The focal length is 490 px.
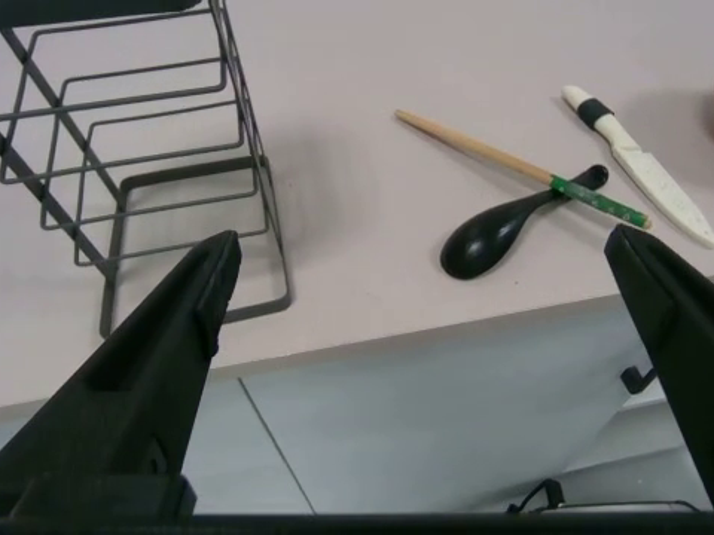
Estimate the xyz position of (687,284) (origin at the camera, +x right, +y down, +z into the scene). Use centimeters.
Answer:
(7.0, 0.4, 9.8)

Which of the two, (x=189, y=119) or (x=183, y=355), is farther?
(x=189, y=119)

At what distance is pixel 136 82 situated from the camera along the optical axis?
52.9 cm

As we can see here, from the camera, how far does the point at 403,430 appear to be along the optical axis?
0.461 m

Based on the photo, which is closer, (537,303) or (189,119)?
(537,303)

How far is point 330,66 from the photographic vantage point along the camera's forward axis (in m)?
0.531

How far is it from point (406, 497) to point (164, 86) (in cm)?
59.4

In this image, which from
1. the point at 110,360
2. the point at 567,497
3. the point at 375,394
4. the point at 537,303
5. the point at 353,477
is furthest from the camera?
the point at 567,497

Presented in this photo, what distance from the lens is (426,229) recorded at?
355 millimetres

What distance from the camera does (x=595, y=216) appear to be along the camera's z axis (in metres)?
0.352

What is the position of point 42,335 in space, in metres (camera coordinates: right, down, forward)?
(-0.199, 0.043, 0.322)

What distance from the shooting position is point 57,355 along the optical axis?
1.015 feet

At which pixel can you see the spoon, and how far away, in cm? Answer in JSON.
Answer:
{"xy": [503, 231], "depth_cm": 31.7}

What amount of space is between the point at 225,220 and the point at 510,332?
0.226 metres

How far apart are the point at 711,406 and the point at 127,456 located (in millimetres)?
99

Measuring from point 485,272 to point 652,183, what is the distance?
0.162 meters

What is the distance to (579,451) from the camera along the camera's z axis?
663 mm

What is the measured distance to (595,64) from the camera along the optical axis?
0.507m
